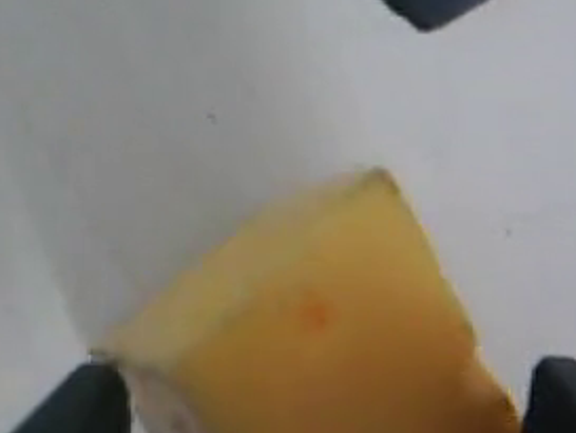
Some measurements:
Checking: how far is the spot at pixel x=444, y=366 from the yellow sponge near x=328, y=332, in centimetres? 1.5
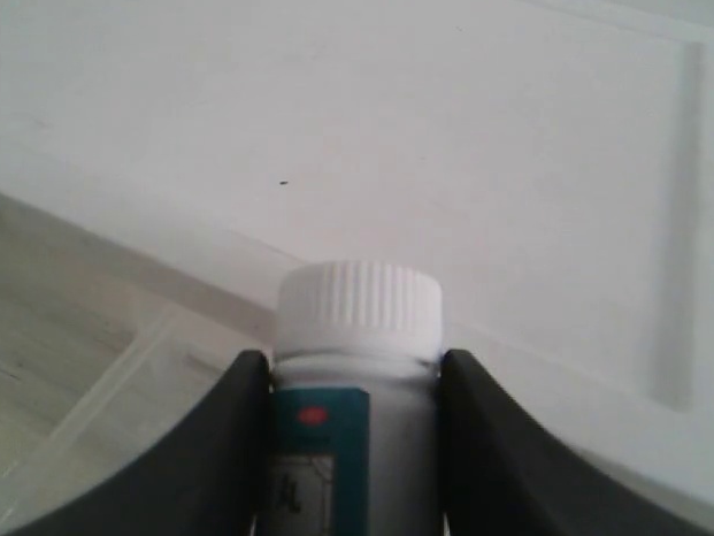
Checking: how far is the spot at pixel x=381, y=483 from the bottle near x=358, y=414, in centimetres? 1.1
